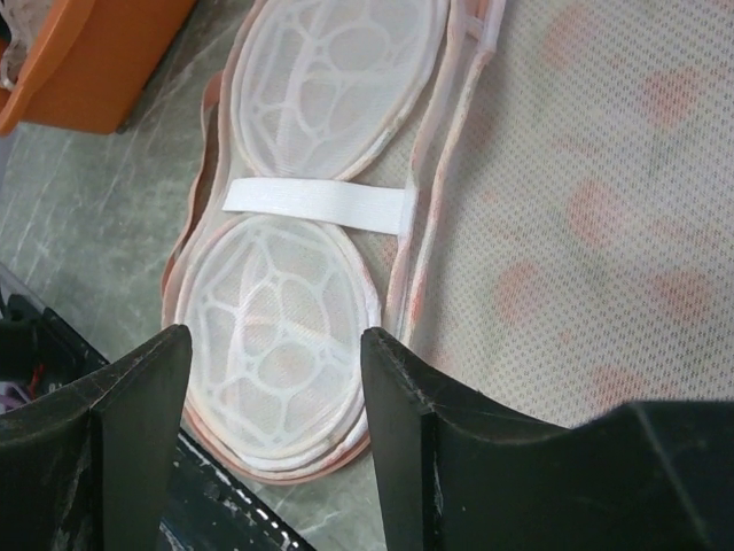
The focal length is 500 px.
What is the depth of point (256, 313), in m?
0.316
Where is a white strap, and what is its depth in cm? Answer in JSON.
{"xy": [344, 203], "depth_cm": 25.9}
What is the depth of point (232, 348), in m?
0.324
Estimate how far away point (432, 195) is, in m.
0.235
